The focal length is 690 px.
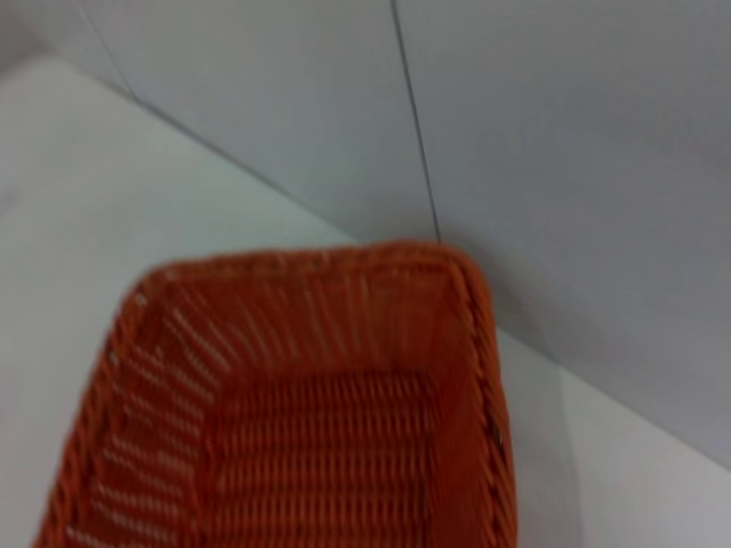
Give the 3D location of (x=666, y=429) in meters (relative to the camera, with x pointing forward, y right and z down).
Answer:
(0.430, 0.180, 0.095)

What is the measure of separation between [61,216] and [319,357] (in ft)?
1.04

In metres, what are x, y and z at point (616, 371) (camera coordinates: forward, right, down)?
(0.425, 0.148, 0.059)

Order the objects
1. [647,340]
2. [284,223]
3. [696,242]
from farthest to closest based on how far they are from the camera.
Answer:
1. [284,223]
2. [647,340]
3. [696,242]

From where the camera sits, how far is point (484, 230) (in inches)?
16.26

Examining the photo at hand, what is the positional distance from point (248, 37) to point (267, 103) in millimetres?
60

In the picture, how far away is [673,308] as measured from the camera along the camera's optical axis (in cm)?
34.1

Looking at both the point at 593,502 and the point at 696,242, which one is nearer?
the point at 696,242

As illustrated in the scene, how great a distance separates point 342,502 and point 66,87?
603 millimetres

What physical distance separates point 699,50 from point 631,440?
0.888ft

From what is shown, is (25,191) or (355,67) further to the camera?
(25,191)

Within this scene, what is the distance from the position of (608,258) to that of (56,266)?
1.540 feet

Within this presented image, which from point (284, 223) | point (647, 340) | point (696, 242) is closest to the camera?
point (696, 242)

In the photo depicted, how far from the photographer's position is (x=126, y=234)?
0.62 meters

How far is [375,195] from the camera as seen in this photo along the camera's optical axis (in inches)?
18.85

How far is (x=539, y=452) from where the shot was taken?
16.98 inches

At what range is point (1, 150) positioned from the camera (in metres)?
0.74

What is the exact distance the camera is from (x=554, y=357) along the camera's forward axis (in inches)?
18.44

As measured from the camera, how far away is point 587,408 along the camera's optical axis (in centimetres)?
44.4

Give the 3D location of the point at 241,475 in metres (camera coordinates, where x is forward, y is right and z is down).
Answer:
(0.457, -0.087, 0.132)

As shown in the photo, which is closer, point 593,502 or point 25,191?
point 593,502

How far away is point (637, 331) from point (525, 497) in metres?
0.12

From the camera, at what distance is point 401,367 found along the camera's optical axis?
0.49 m
